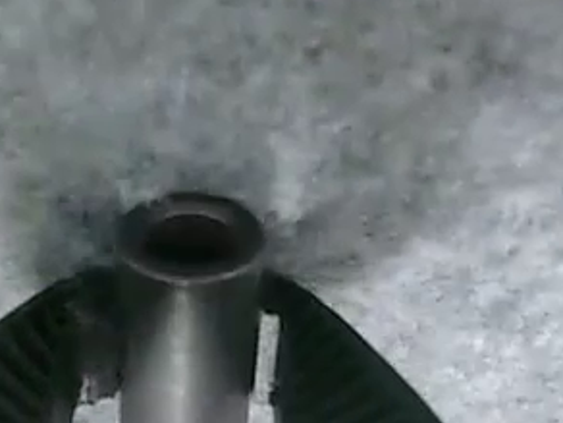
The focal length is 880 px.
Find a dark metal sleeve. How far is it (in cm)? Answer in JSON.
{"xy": [189, 246], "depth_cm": 11.5}
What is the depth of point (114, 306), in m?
0.119
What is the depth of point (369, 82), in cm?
11.6
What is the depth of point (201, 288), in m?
0.105
